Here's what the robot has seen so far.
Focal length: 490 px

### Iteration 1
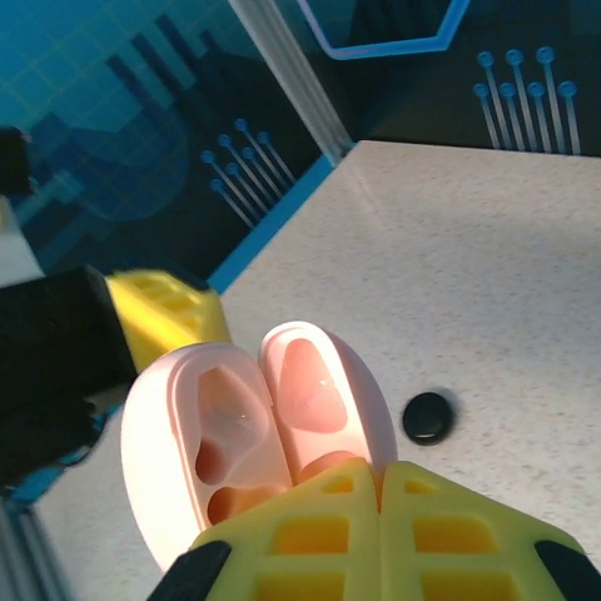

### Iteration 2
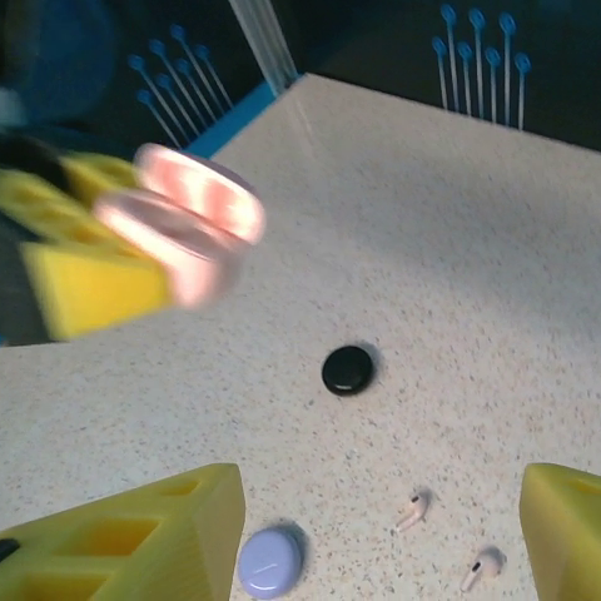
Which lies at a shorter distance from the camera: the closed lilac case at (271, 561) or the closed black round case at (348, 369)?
The closed lilac case.
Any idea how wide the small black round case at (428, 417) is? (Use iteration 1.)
2 inches.
